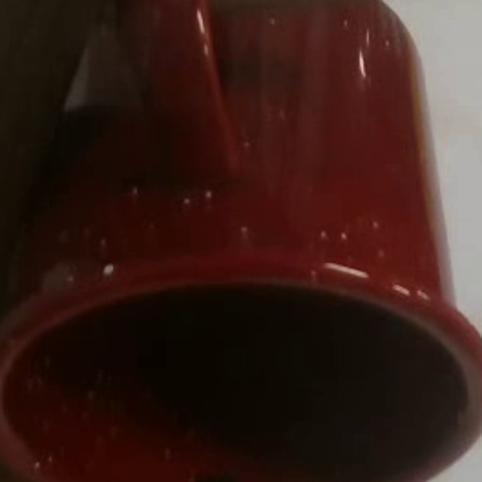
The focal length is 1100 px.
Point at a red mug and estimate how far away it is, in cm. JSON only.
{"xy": [236, 314], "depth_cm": 27.1}
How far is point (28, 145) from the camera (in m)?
0.199
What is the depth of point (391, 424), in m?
0.235
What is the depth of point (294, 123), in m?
0.194
